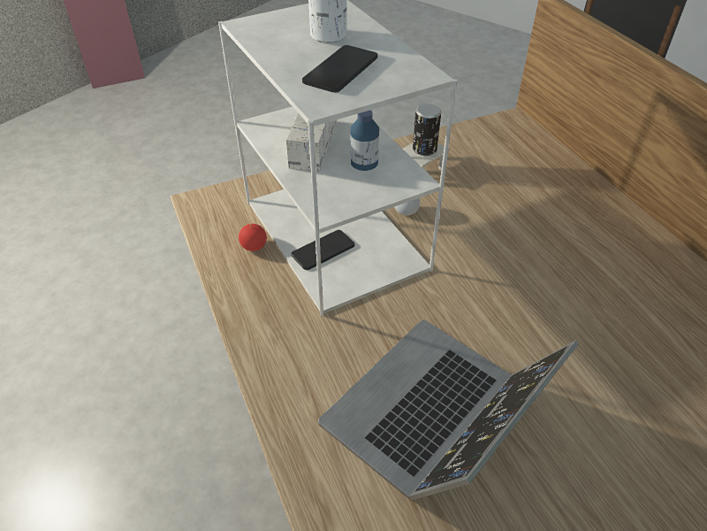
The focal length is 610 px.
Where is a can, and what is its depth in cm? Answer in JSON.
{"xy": [426, 129], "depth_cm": 156.2}
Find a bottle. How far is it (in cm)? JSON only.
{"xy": [364, 142], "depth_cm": 122.6}
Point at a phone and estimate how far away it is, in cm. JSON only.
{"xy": [328, 249], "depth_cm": 143.5}
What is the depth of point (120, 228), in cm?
285.5
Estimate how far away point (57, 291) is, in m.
2.573
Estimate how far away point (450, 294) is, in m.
1.359
